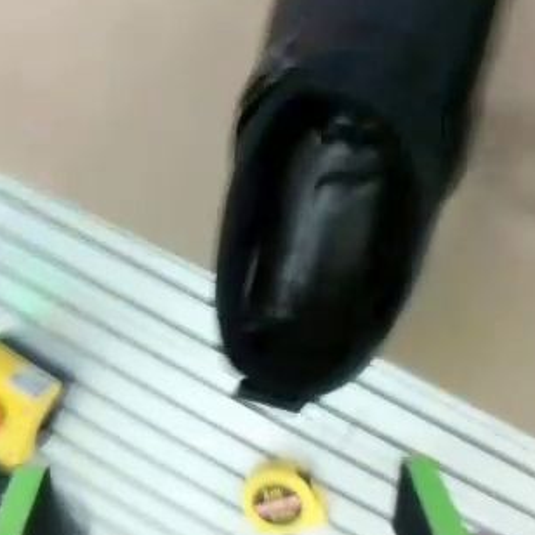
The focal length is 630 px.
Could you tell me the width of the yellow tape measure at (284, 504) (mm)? 62 millimetres.
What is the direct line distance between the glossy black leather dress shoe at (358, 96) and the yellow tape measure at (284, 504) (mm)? 364 millimetres.
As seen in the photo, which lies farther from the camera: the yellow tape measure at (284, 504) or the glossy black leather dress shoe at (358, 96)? The yellow tape measure.
